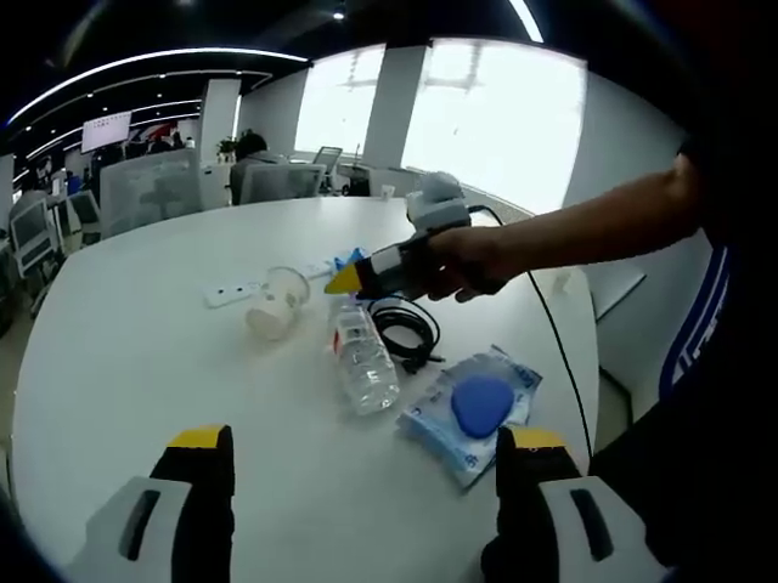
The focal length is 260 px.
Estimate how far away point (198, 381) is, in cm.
24.3
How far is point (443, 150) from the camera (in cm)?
242.8
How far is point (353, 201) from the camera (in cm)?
109.3
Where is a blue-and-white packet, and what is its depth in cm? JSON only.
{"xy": [430, 422], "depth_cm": 24.9}
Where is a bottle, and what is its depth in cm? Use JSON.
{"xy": [368, 375], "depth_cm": 25.6}
